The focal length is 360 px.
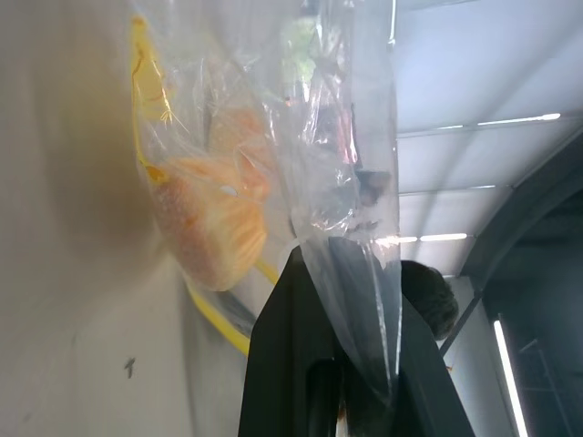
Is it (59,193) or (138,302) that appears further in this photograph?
(138,302)

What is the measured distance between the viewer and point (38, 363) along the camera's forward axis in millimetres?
109

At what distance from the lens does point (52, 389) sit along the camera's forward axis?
11.3 cm

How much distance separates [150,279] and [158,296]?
0.037ft

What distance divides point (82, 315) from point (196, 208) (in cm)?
5.7

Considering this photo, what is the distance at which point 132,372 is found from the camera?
0.15 m

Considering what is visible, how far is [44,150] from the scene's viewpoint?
116mm

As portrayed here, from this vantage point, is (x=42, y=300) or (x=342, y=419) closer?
(x=342, y=419)

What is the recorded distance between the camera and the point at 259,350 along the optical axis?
0.06m

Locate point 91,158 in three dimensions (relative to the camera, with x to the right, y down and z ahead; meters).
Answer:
(-0.076, -0.024, 0.136)

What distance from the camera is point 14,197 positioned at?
0.10 metres

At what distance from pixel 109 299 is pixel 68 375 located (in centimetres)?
3.1

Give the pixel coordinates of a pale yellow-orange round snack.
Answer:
[214,218]

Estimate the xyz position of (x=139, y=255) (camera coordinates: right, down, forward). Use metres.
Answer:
(-0.069, 0.015, 0.164)

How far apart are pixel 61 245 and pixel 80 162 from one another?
3.2cm

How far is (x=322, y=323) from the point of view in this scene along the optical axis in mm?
64

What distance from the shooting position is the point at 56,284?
0.12 metres

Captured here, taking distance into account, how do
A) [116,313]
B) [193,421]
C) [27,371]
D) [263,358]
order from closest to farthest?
[263,358] → [27,371] → [116,313] → [193,421]
